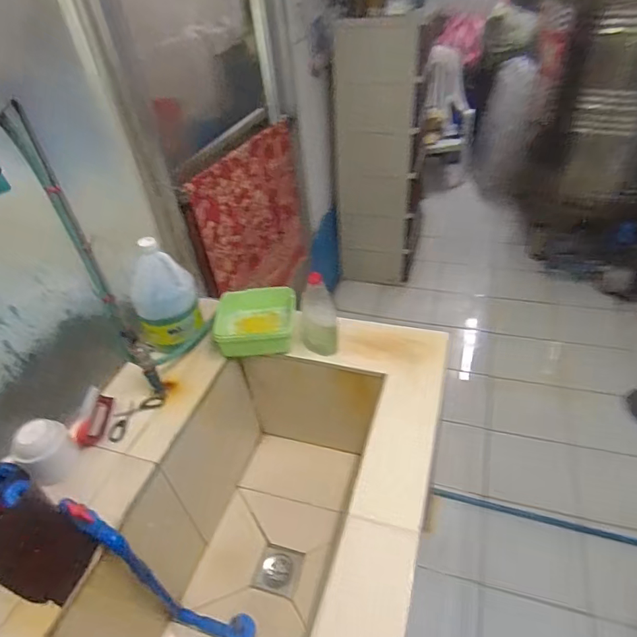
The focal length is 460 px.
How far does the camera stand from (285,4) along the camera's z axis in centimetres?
167.2

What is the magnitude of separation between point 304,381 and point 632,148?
220.8 cm

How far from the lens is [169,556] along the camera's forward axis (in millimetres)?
1013

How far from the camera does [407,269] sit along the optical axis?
2.657m

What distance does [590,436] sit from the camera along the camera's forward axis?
2.134 metres

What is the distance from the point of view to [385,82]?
203.5 cm

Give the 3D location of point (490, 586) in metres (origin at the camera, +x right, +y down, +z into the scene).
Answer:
(0.536, 0.834, 1.417)

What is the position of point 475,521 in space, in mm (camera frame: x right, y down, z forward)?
(528, 680, 1529)

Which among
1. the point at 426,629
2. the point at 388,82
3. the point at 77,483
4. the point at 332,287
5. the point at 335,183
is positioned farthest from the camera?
the point at 332,287

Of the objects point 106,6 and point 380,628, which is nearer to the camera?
point 380,628

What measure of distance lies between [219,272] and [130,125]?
510 mm

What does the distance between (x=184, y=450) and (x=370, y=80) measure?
1.779 m

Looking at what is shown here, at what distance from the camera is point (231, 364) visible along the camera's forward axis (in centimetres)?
114.8

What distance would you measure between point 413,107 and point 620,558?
1.910m

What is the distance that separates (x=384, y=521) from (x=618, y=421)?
1.758 meters

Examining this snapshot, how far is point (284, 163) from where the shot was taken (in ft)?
6.121

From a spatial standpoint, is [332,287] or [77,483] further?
[332,287]

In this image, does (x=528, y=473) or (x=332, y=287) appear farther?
(x=332, y=287)

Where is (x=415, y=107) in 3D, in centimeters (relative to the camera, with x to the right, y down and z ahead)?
(45.5, -98.6, 213.1)

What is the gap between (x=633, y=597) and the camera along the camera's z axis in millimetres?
1319

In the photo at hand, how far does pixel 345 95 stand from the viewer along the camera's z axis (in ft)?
6.785

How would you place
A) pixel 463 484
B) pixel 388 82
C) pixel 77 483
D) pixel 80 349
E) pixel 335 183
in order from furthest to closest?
pixel 335 183, pixel 388 82, pixel 463 484, pixel 80 349, pixel 77 483

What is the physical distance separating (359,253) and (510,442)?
4.124 ft
